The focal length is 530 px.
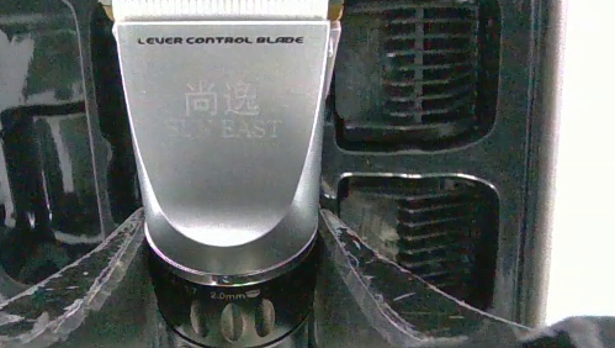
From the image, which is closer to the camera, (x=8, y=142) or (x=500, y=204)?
(x=500, y=204)

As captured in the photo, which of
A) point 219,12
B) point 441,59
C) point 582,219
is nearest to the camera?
point 219,12

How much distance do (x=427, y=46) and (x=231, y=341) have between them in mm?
108

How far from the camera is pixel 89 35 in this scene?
170 millimetres

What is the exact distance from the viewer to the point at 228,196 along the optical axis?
113 millimetres

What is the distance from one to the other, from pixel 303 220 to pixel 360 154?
65 mm

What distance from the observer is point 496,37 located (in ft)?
0.550

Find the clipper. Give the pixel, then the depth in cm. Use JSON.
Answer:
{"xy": [221, 147], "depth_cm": 10.8}

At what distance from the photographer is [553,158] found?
170 millimetres

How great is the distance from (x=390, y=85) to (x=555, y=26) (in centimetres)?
4.9

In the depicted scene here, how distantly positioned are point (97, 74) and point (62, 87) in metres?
0.039

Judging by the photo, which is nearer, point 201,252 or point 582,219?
point 201,252

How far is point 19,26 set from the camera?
0.648 ft

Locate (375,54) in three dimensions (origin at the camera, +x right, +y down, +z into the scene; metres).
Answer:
(0.021, -0.038, 0.174)

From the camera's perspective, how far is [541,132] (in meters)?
0.170

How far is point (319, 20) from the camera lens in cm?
10.0

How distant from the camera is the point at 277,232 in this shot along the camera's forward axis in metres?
0.117

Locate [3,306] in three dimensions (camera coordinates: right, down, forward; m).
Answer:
(-0.057, 0.025, 0.093)
